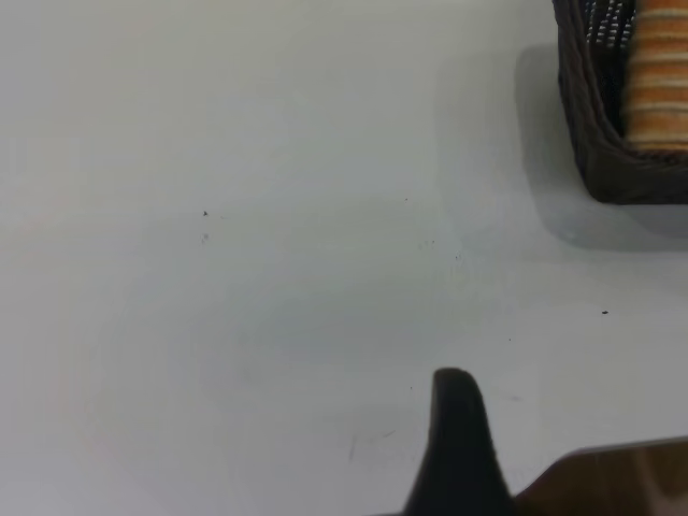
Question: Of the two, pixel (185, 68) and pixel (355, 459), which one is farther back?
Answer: pixel (185, 68)

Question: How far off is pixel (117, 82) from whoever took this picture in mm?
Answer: 571

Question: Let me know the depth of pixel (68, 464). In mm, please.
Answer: 427

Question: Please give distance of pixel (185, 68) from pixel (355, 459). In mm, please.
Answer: 364

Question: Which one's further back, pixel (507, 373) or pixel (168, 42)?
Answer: pixel (168, 42)

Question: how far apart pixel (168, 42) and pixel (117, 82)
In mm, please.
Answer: 59

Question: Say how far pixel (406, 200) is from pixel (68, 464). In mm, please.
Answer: 297

